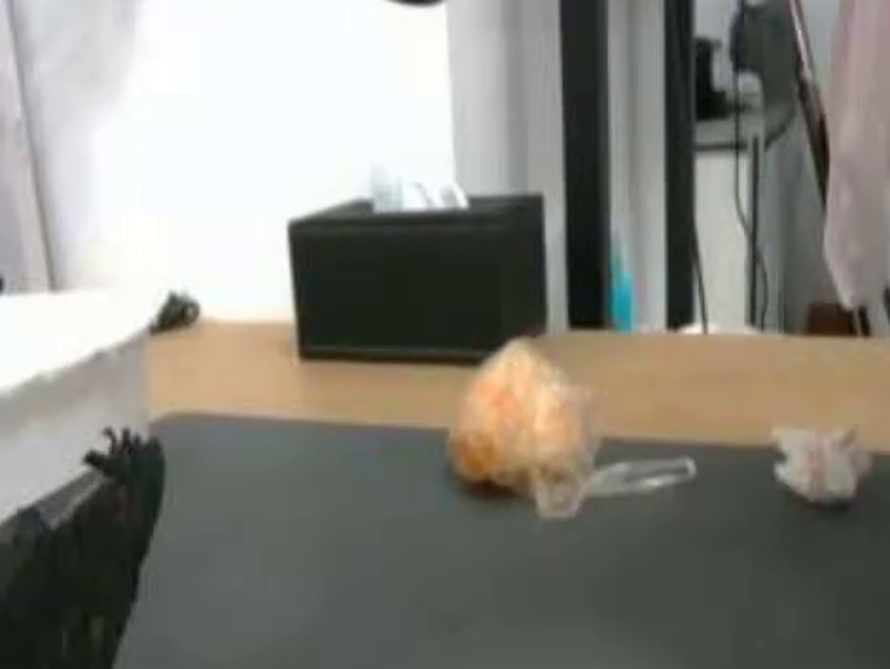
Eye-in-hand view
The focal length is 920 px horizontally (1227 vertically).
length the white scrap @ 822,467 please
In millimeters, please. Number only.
48
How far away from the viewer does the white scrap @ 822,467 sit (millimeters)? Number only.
478
